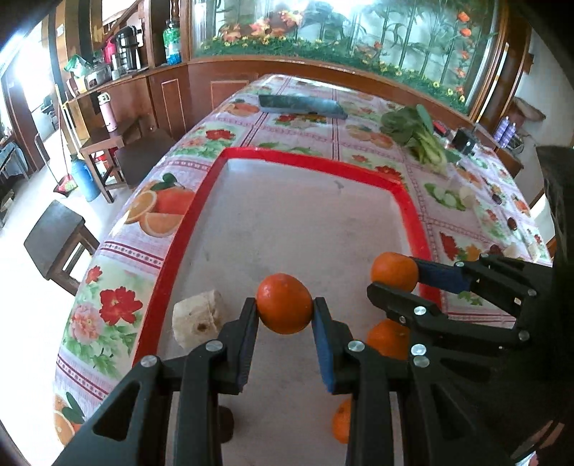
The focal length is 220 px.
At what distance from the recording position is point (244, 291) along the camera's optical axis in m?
0.159

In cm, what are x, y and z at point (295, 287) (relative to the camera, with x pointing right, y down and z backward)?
(0.6, 2.1, -11.4)

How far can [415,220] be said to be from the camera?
188 mm

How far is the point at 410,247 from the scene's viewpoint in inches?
7.50

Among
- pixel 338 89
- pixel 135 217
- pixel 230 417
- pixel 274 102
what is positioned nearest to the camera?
pixel 230 417

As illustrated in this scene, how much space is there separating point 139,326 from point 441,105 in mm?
1579

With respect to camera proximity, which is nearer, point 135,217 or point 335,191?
point 135,217

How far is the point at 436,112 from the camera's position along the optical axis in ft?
2.991

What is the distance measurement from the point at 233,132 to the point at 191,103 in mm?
1185

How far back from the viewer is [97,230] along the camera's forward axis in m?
1.029

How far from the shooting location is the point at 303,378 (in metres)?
0.129

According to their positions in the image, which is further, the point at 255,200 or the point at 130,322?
the point at 255,200

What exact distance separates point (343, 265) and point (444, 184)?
10.55 inches

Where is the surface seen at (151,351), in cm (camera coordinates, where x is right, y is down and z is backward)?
(-8.6, 6.8, -11.3)

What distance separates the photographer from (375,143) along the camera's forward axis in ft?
1.043

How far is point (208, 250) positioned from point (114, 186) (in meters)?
1.481

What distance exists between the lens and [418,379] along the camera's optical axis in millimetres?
56
